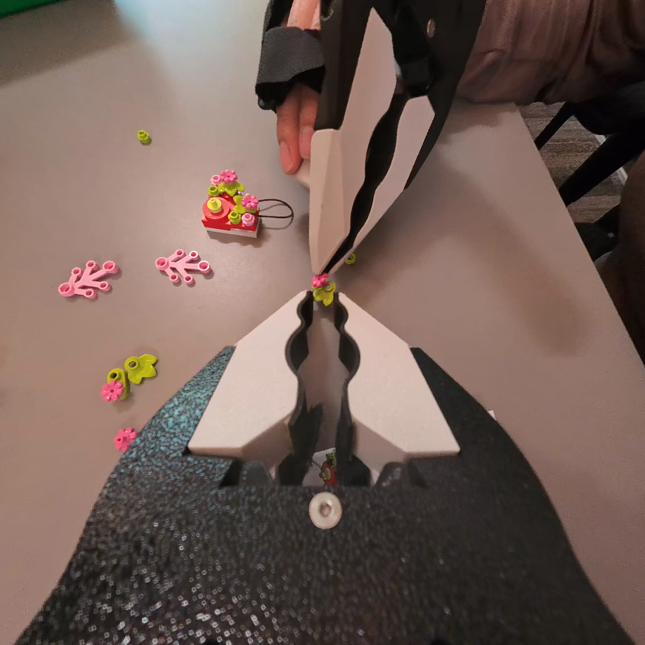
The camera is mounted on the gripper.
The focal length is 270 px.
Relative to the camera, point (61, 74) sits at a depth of 20.2 centimetres.
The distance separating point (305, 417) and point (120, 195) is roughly 18.2 centimetres.
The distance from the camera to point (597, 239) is 45.1 centimetres.
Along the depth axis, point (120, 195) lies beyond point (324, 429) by 3.4 centimetres.
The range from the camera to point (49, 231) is 16.2 centimetres.
